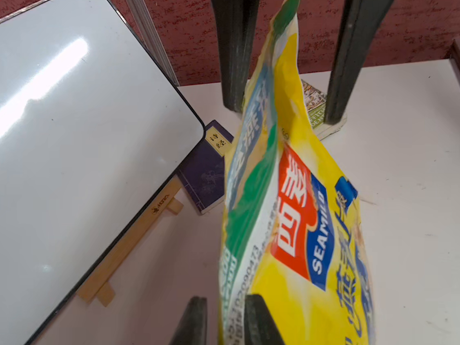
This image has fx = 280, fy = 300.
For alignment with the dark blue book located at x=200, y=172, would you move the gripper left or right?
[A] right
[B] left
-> [B] left
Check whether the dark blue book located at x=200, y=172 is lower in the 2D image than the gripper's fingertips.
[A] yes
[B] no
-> [B] no
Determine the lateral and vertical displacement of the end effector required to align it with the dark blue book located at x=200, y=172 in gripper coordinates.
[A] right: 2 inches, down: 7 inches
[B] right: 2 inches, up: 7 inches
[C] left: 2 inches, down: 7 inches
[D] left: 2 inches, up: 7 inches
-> [C] left: 2 inches, down: 7 inches
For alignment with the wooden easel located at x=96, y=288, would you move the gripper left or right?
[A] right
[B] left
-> [B] left
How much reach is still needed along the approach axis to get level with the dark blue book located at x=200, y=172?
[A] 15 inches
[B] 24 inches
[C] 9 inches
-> [A] 15 inches
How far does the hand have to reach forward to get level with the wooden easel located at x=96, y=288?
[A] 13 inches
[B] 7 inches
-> [B] 7 inches
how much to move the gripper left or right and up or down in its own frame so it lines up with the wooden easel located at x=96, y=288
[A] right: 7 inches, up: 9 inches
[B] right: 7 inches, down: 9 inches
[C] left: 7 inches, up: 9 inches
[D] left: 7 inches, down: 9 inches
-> [D] left: 7 inches, down: 9 inches
